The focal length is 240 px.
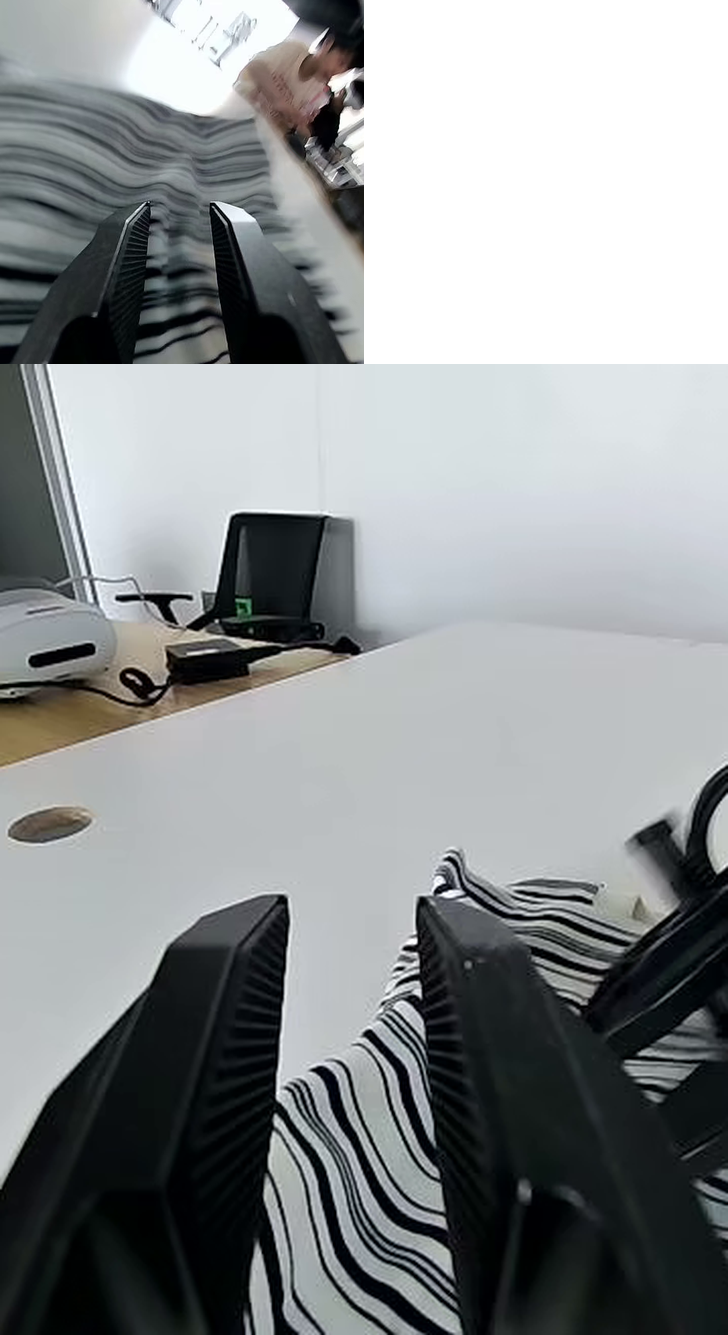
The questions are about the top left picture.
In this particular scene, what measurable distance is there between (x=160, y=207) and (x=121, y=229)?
70 mm

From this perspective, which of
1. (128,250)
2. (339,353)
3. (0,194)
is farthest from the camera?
(0,194)

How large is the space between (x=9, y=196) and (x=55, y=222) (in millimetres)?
21

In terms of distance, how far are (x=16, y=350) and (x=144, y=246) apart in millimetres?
51

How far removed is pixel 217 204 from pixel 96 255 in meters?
0.047

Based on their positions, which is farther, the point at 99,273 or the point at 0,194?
the point at 0,194

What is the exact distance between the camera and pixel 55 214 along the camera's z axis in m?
0.104

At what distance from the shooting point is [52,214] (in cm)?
10.3

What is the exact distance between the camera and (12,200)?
9.8 cm

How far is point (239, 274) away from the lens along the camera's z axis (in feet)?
0.192

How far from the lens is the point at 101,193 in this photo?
127 mm

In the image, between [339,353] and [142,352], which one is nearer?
[339,353]

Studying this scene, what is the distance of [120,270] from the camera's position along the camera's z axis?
60mm

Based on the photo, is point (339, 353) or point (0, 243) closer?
point (339, 353)

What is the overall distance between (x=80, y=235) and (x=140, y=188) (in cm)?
4.9

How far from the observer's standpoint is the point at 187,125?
0.234 meters

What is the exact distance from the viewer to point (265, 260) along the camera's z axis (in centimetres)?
6.1

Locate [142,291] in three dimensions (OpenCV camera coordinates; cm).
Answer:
(-1.4, 3.9, 8.2)

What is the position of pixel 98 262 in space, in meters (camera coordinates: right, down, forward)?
(-0.022, 0.021, 0.061)

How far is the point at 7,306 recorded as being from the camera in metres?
0.078

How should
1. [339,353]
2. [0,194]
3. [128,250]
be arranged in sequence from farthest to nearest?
[0,194], [128,250], [339,353]

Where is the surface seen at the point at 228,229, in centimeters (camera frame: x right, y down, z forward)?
(1.5, 1.5, 7.4)

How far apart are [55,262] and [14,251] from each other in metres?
0.014
